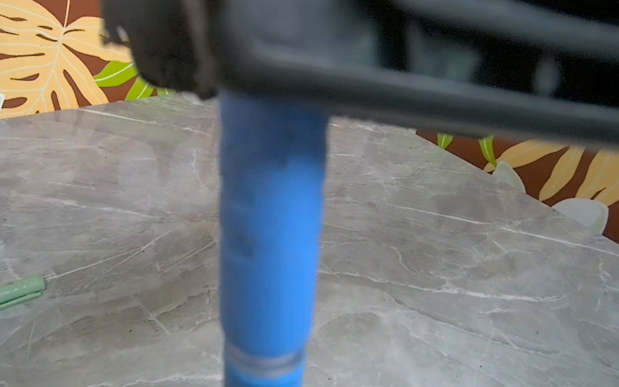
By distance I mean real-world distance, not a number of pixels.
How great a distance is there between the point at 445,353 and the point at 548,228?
30.5 cm

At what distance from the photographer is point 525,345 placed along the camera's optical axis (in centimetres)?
37.9

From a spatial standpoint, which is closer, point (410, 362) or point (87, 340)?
point (87, 340)

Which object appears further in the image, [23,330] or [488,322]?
[488,322]

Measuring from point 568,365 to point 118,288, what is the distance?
40.2cm

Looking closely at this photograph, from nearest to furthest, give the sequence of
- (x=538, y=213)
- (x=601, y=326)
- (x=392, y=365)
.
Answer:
(x=392, y=365)
(x=601, y=326)
(x=538, y=213)

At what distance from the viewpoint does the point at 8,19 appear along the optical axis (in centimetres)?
42.1

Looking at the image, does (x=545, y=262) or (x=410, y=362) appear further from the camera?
(x=545, y=262)

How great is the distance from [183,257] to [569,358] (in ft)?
1.192

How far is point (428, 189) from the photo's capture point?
0.572 metres

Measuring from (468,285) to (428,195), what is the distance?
0.159 metres

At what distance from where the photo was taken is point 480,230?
0.520 metres

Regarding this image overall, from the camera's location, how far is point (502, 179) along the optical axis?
0.712 metres

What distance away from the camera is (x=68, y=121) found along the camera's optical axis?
489mm

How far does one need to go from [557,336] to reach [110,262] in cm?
42.5

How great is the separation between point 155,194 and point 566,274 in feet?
1.571

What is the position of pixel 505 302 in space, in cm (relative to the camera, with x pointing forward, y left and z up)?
(42.0, -19.4, -10.5)

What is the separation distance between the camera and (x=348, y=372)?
30.4cm

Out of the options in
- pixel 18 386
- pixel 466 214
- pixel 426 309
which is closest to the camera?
pixel 18 386

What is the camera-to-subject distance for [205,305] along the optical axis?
1.035 feet

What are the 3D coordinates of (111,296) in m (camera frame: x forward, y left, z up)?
(0.295, 0.167, -0.081)

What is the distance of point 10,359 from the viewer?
233 mm

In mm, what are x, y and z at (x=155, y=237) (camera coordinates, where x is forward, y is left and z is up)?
(362, 155, -41)
